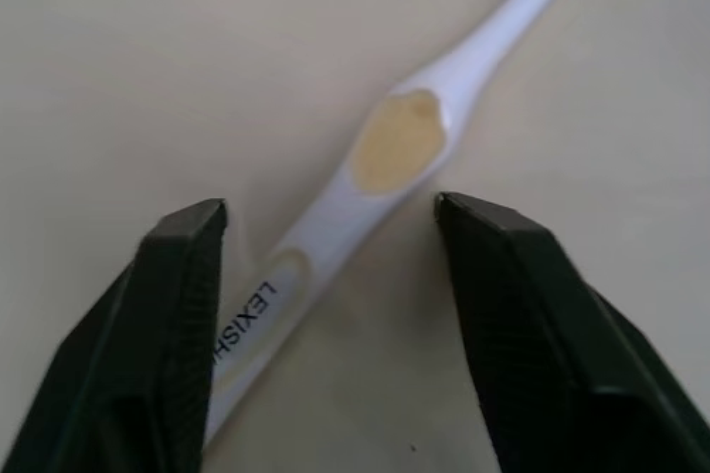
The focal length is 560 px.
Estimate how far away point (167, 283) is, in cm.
6.8
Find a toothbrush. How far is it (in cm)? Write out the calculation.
Position in the image: (403, 132)
Opposite edges: (393, 90), (458, 139)
Apparent span = sqrt((458 - 393)^2 + (139 - 90)^2) = 81 px
Actual span: about 1.5 cm
Distance = focal length * actual span / apparent span = 560 * 1.5 / 81 = 10.4 cm
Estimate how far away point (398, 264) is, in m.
0.103
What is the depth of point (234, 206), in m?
0.110
